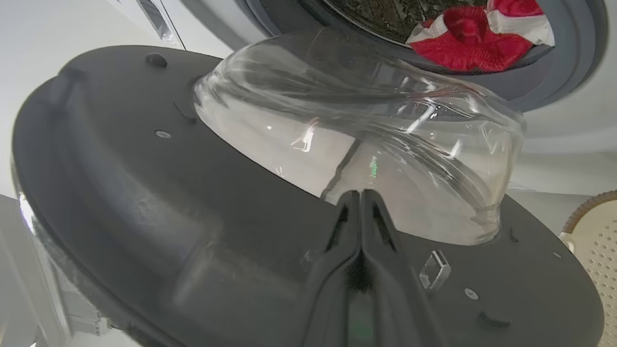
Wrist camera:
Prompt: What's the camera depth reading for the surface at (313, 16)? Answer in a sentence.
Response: That's 384 millimetres.

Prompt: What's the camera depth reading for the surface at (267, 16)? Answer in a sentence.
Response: That's 325 millimetres.

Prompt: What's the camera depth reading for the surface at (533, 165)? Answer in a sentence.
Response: That's 470 millimetres.

